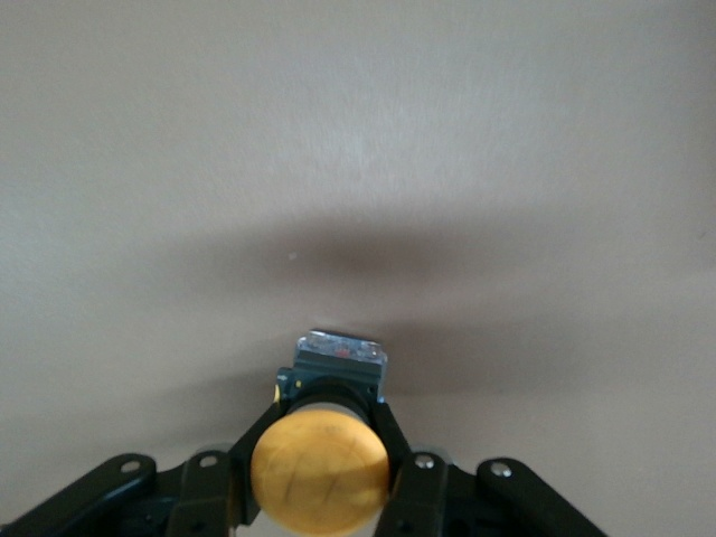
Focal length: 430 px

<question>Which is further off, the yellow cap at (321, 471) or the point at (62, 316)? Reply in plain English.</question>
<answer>I'd go with the point at (62, 316).</answer>
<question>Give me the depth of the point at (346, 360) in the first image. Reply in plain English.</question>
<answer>Somewhere near 17.5 centimetres.</answer>
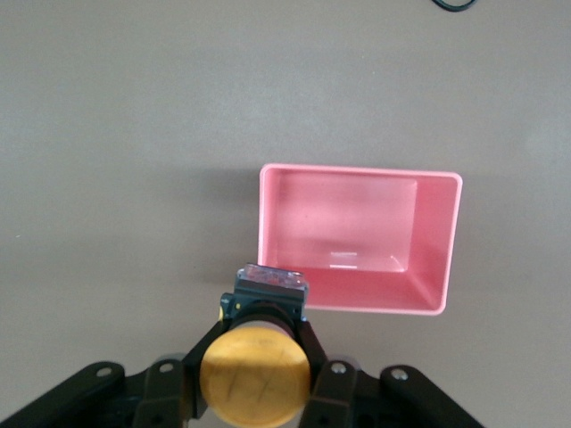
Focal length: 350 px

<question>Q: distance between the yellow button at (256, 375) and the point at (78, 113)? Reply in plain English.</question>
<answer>Roughly 30.5 centimetres.</answer>
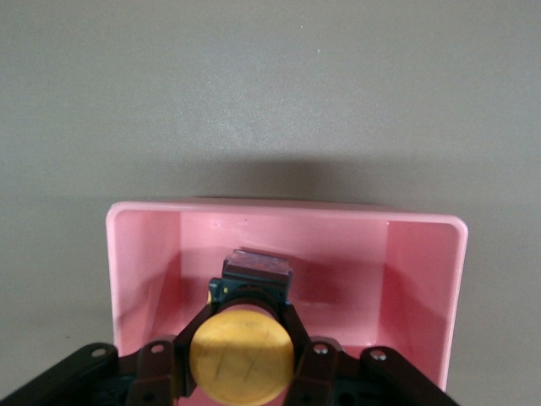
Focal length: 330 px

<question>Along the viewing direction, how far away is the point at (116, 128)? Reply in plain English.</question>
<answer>That's 19.5 centimetres.</answer>
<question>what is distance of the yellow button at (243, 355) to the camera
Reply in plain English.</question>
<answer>Around 11.9 centimetres.</answer>
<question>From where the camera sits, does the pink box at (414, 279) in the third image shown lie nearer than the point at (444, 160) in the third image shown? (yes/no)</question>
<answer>Yes</answer>
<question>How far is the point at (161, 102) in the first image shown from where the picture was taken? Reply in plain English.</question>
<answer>Estimated at 18.4 centimetres.</answer>
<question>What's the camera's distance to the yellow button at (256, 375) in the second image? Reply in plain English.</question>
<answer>I'd say 11.7 centimetres.</answer>
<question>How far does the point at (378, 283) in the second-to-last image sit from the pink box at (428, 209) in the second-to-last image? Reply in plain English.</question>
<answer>Approximately 7.8 centimetres.</answer>
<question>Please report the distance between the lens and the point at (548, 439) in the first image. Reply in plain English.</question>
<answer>The depth is 20.3 centimetres.</answer>
